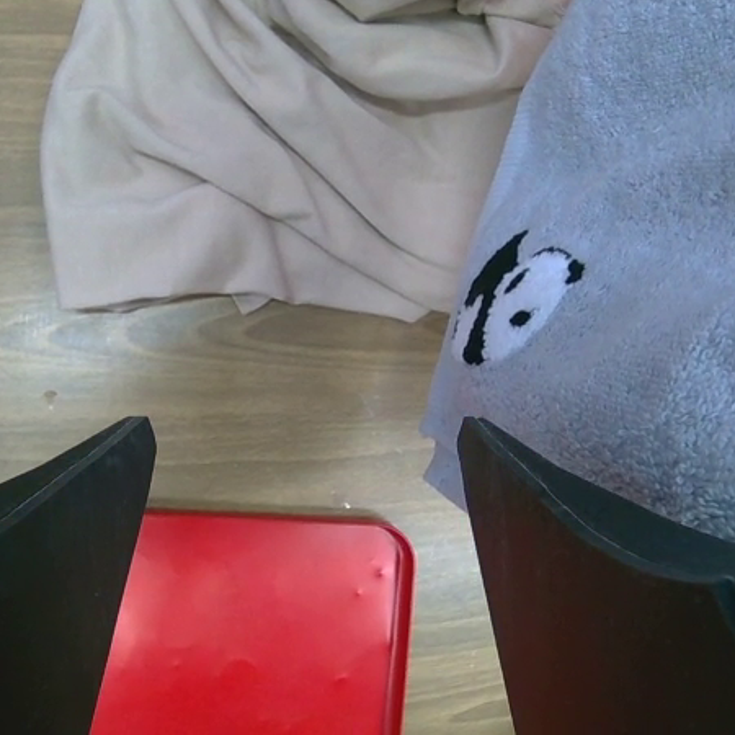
Straight-line range from the fingertips to the red lid: 210 millimetres.
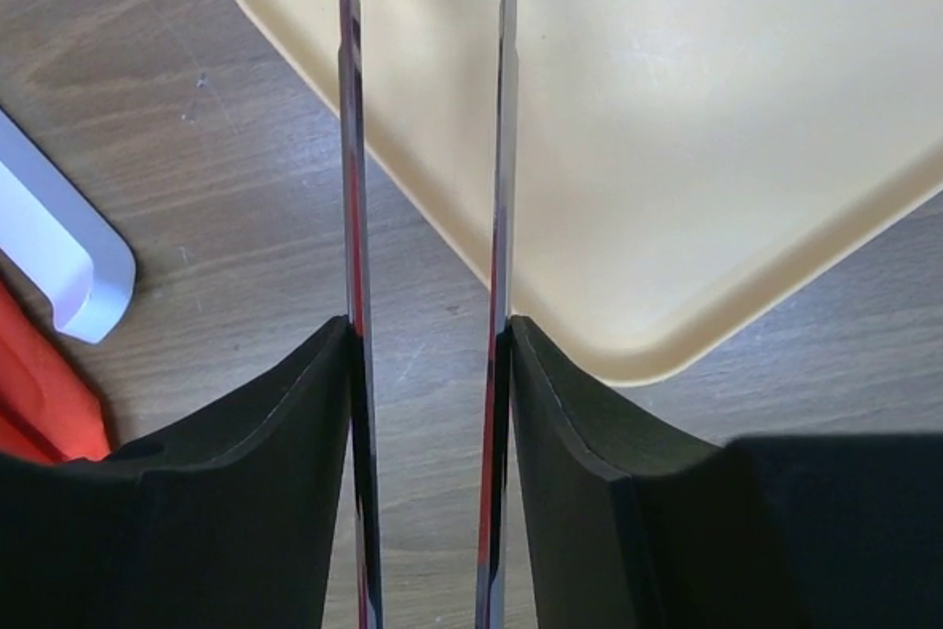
Straight-line range from the fingertips to the tray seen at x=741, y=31: 140 millimetres.
